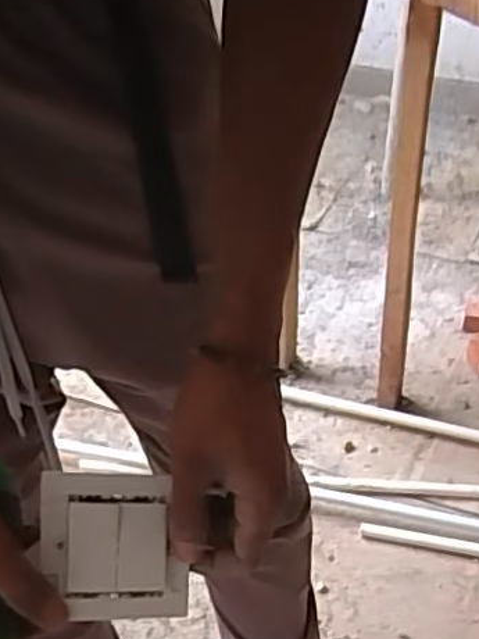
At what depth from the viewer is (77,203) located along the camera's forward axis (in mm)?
540

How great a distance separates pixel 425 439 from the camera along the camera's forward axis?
1.418 metres

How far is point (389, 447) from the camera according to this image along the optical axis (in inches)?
55.11

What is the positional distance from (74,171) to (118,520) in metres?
0.220

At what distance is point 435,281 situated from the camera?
1.815 metres

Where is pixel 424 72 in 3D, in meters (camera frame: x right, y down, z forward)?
(0.250, -0.318, 1.130)

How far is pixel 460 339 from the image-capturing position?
64.18 inches

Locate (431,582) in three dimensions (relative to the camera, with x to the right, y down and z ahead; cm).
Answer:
(29.7, 40.6, 117.3)

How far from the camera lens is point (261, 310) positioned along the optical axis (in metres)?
0.437

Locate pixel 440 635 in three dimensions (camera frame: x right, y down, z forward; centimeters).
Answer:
(29.6, 46.2, 109.8)

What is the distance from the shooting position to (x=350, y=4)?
1.493ft

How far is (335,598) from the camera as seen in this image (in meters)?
1.151

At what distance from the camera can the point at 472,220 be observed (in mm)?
1996
